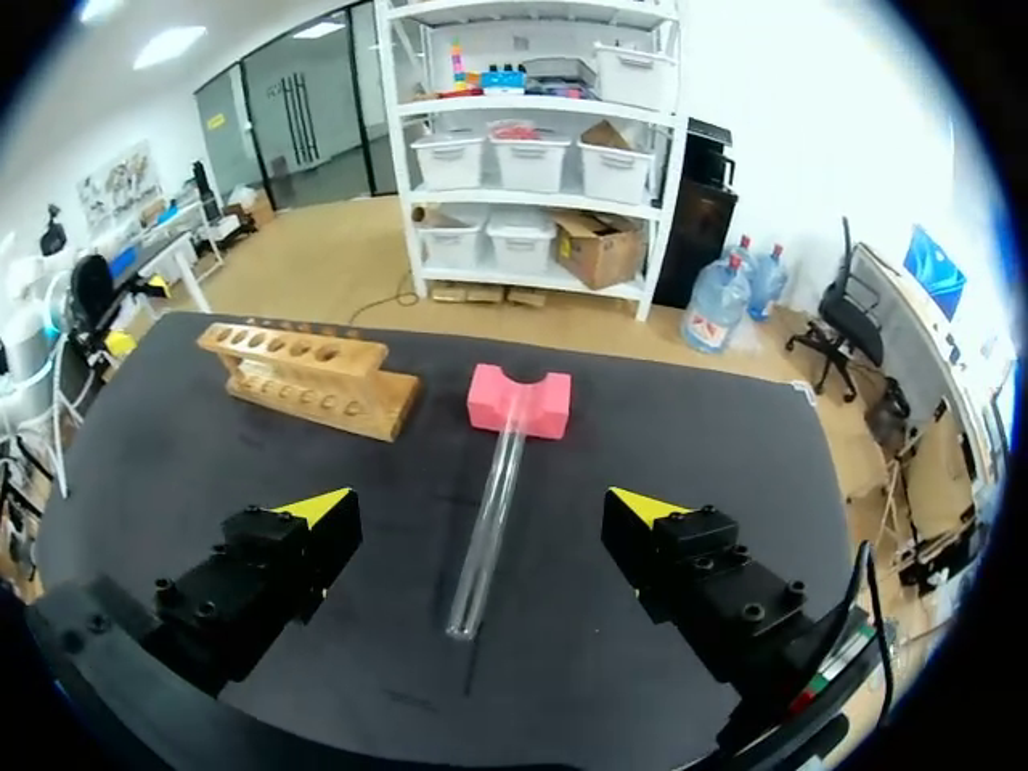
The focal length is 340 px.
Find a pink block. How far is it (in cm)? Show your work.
Location: (548, 397)
Opposite edges: (468, 396), (568, 407)
Span in pixels = sqrt((568 - 468)^2 + (407 - 396)^2) = 101 px
Physical span: about 8.0 cm
Distance = focal length * physical span / span in pixels = 340 * 8.0 / 101 = 26.9 cm
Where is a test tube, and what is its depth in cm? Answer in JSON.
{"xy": [487, 537], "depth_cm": 22.8}
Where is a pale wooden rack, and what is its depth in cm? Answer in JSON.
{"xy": [341, 368], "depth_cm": 22.9}
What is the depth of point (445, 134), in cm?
130.0
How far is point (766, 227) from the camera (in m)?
1.356
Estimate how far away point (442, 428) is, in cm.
29.5
